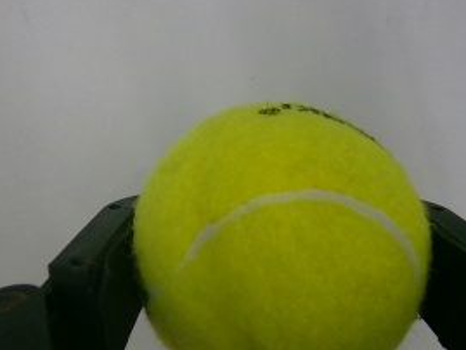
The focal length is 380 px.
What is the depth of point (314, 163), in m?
0.068
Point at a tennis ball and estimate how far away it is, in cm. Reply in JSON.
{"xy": [283, 227], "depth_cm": 6.3}
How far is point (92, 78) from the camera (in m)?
0.159
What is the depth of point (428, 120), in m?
0.182
